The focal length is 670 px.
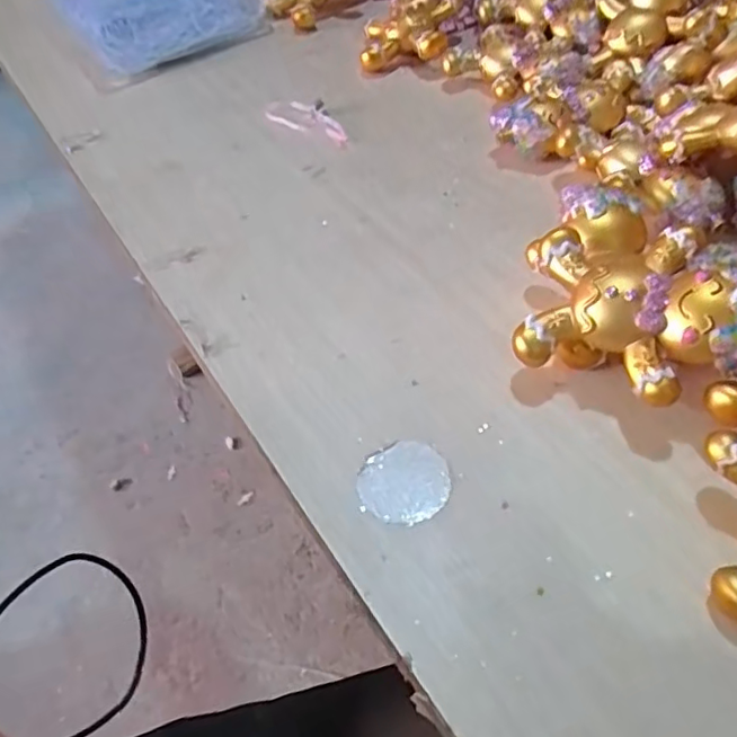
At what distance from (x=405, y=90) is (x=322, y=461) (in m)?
0.397

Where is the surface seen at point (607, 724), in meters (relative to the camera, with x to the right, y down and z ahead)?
(0.089, 0.132, 0.248)

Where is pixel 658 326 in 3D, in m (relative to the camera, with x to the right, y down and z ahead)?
(0.137, -0.020, 0.314)

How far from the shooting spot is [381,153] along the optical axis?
529 mm

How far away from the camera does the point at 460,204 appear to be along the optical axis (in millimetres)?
468

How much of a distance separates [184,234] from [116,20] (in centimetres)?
37.3

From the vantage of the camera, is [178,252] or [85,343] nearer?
[178,252]

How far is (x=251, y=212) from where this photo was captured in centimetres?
47.3

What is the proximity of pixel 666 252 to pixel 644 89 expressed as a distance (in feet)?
0.750

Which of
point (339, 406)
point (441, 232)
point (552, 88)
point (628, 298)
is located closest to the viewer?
point (628, 298)

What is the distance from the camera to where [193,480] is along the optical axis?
118.7cm

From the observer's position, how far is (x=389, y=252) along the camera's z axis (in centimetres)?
43.7

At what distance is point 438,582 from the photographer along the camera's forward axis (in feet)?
0.946

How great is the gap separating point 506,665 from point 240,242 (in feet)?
1.014

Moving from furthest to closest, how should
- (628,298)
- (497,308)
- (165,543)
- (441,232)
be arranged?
(165,543), (441,232), (497,308), (628,298)

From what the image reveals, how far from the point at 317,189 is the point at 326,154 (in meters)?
0.048

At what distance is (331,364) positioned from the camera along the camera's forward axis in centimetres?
37.9

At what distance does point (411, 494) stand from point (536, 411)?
8.1 cm

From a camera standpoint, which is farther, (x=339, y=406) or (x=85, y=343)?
(x=85, y=343)

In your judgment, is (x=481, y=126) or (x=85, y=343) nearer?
(x=481, y=126)

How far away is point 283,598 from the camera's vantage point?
3.400 feet

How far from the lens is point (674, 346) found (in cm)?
31.1

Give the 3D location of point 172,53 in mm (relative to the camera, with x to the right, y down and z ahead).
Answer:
(-190, -306, 647)
